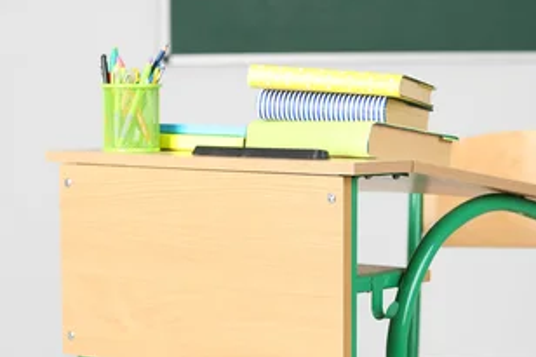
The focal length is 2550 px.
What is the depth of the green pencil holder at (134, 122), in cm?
326.7
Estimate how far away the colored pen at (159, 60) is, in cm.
328.7
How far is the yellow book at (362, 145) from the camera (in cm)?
310.8
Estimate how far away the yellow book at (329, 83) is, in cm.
310.6
